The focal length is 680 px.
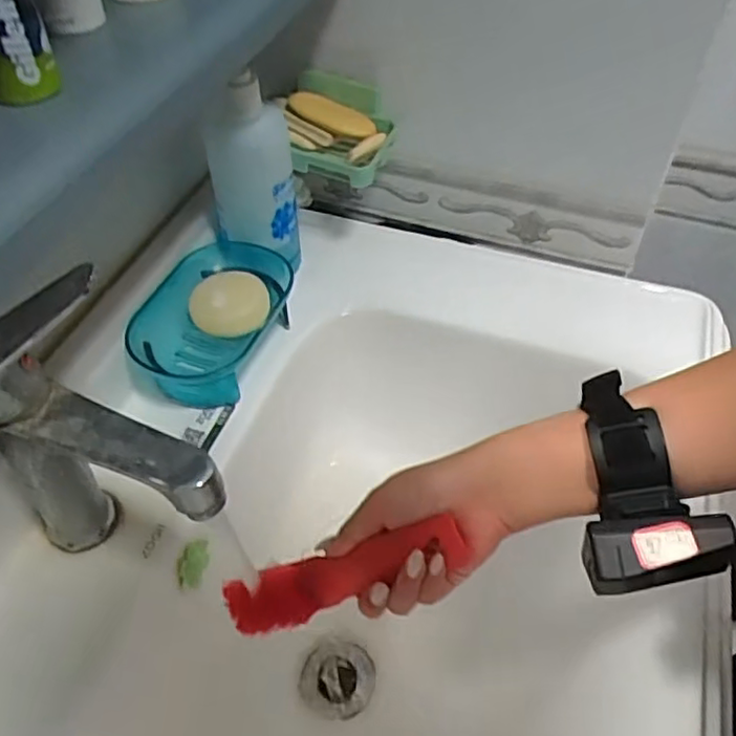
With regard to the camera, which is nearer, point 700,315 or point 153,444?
point 153,444

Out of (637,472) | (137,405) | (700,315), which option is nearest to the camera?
(637,472)

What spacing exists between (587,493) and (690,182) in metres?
0.45

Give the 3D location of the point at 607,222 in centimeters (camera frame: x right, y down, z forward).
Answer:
(22.3, -13.5, 63.5)

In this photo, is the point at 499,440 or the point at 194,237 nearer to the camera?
the point at 499,440

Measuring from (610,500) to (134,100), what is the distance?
382 mm

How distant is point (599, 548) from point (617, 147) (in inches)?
27.71

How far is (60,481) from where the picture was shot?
0.43m

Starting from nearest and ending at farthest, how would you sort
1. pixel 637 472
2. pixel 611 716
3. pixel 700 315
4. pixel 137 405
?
1. pixel 637 472
2. pixel 611 716
3. pixel 137 405
4. pixel 700 315

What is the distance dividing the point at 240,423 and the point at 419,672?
0.857 feet

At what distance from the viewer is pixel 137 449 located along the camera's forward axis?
0.36 metres

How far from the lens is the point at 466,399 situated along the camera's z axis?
2.112 ft

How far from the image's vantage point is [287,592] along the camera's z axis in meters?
0.42

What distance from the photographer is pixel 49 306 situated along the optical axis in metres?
0.34

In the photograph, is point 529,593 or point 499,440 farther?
point 529,593

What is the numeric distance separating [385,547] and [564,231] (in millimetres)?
400

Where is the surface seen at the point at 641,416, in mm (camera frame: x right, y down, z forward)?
(140, 25, 350)

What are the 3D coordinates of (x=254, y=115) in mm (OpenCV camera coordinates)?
(-90, -200, 541)

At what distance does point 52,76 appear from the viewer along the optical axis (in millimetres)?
343

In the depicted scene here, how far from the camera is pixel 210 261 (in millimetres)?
615

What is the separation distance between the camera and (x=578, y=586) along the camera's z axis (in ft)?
1.67

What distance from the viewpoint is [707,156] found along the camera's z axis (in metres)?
0.65

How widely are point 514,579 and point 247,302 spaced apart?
1.004 ft
